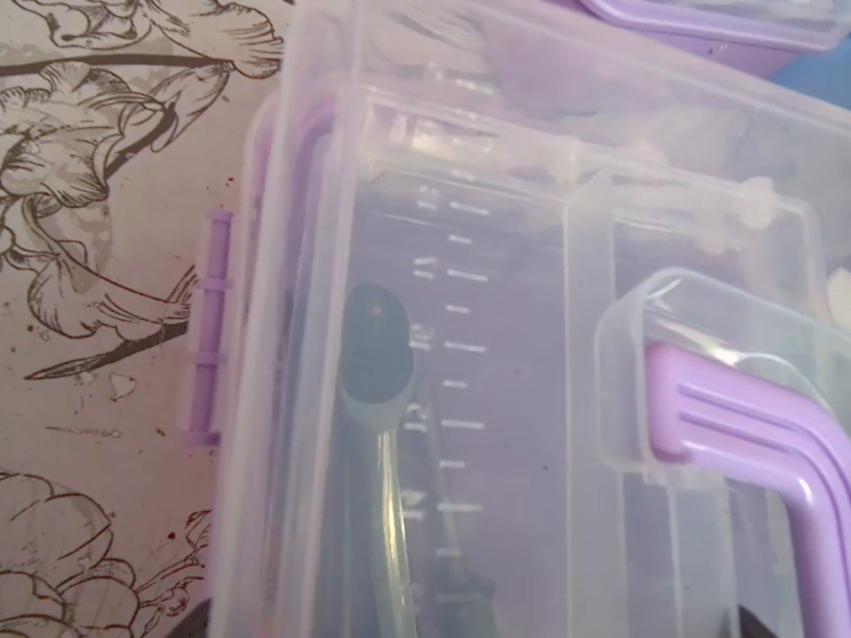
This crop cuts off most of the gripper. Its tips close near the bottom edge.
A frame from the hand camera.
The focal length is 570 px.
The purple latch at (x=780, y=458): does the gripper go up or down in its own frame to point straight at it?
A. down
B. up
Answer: B
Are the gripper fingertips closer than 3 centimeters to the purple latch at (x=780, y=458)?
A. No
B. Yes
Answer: A
